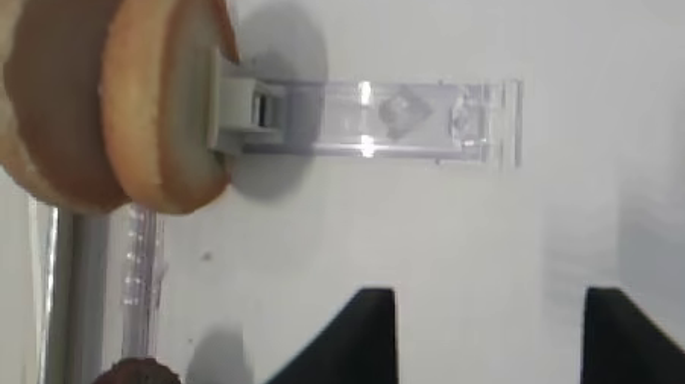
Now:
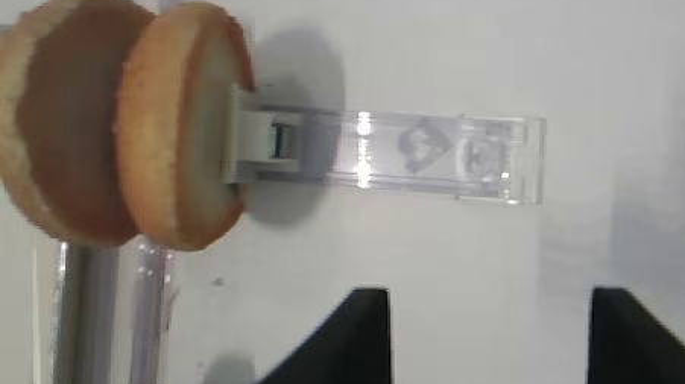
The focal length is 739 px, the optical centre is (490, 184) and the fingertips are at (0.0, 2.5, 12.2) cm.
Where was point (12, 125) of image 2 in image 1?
[2, 84]
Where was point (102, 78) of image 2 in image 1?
[89, 42]
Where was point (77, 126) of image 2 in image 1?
[64, 89]
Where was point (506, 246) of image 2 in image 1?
[488, 209]
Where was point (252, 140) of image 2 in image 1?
[236, 106]
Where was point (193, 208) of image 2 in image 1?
[177, 170]
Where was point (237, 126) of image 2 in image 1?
[220, 91]
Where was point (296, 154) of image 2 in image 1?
[281, 124]
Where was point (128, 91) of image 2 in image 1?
[112, 51]
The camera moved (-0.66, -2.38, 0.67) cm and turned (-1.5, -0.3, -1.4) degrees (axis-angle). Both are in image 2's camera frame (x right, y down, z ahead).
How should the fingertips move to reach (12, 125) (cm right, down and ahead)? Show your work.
Match in image 1: (2, 84)
Lens distortion: small
Corrected for the turn = (2, 84) rotated by (1.5, 0.3, 1.4) degrees = (8, 53)
Disparity in y = 53 - 125 = -72 px
Pixels from centre = 53 - 184 = -131 px
Depth = (focal length × move down - pixels from centre × move ahead) / disparity = (739 × (-2.38) - (-131) × 0.67) / (-72) = (-1758.82 - (-87.77)) / (-72) = -1671.05 / (-72) = 23.2 cm
Right of the camera ≈ -14.8 cm
Down from the camera ≈ -1.8 cm
From the fingertips = (right, down, depth) - fingertips = (-14.8, -1.8, 23.2) - (0.0, 2.5, 12.2) = (-14.8, -4.3, 11.0) cm
Would the fingertips close on that exact spot? no
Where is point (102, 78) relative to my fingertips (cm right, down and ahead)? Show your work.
Match in image 1: (89, 42)
Lens distortion: small
Corrected for the turn = (89, 42) rotated by (1.5, 0.3, 1.4) degrees = (96, 13)
Disparity in y = 13 - 78 = -65 px
Pixels from centre = 13 - 184 = -171 px
Depth = (focal length × move down - pixels from centre × move ahead) / disparity = (739 × (-2.38) - (-171) × 0.67) / (-65) = (-1758.82 - (-114.57)) / (-65) = -1644.25 / (-65) = 25.3 cm
Right of the camera = (x - centre x) × depth / focal length = (102 - 490) × 25.3 / 739 = -13.3 cm
Down from the camera = (y - centre y) × depth / focal length = (78 - 184) × 25.3 / 739 = -3.6 cm
From the fingertips = (right, down, depth) - fingertips = (-13.3, -3.6, 25.3) - (0.0, 2.5, 12.2) = (-13.3, -6.1, 13.1) cm
Would the fingertips close on that exact spot? no
